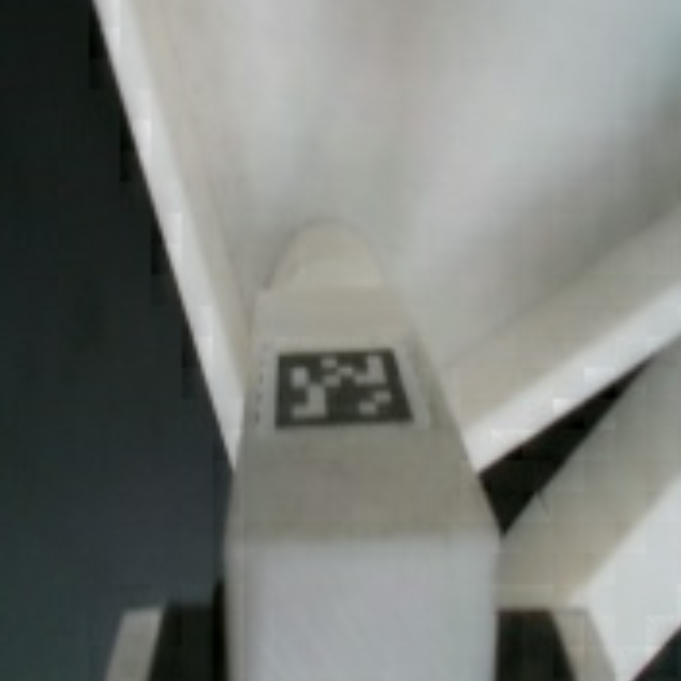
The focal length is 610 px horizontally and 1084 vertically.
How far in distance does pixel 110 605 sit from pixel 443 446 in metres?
0.14

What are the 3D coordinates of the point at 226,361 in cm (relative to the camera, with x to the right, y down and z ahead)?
(-2.7, 0.3, 14.1)

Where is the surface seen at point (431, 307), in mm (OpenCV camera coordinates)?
(24, -5, 165)

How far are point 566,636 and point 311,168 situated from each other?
96mm

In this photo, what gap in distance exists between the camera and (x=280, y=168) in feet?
0.52

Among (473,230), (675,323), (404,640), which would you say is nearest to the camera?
(404,640)

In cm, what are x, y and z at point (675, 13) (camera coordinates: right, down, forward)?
(8.2, -4.5, 15.4)

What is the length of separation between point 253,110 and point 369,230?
3.5cm

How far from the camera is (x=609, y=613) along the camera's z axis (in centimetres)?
15.2

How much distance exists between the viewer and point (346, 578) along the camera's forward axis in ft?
0.21

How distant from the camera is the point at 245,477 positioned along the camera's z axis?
0.236ft

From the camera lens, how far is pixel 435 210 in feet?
0.53

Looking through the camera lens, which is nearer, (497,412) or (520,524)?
(497,412)

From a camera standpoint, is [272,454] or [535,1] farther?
[535,1]

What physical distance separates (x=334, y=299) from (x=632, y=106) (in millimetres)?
94

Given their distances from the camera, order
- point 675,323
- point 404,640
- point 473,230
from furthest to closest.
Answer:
1. point 473,230
2. point 675,323
3. point 404,640

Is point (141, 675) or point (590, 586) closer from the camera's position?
point (141, 675)

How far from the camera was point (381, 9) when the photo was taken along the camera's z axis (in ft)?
0.50

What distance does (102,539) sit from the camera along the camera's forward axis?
17.6cm

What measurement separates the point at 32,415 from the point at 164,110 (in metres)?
0.07

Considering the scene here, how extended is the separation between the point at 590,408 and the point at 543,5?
6.3cm

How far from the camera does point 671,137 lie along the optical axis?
159mm

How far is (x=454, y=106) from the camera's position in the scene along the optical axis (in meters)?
0.16
